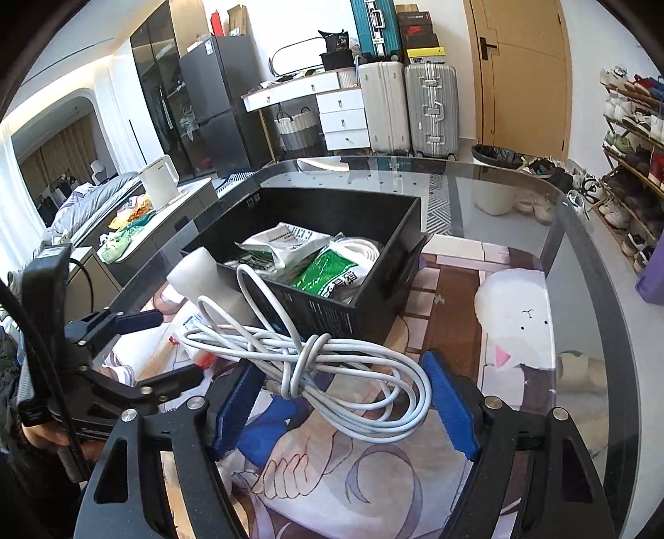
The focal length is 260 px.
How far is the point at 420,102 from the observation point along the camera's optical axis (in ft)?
4.264

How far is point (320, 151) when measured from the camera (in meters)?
1.921

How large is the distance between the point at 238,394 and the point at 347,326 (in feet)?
0.219

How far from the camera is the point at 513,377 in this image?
0.144 metres

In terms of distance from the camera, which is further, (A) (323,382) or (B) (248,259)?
(B) (248,259)

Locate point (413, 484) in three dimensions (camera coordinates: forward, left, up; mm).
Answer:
(111, -40, -115)

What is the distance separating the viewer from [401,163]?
0.468 metres

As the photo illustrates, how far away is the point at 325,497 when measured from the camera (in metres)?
0.113

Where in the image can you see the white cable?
(332, 373)

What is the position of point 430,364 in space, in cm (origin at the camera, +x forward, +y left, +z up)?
(10.2, -3.7, -3.3)

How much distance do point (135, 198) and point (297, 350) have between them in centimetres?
141.4

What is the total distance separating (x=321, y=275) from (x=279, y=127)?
2.070 meters

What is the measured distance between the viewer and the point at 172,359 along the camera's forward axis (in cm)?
20.0

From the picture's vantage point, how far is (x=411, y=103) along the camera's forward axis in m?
1.340

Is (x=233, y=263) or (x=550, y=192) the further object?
(x=550, y=192)

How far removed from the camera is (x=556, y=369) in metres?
0.136

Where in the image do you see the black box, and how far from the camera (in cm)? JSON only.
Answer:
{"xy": [374, 307], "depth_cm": 14.5}

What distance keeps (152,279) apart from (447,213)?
0.502 m

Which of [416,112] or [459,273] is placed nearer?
[459,273]
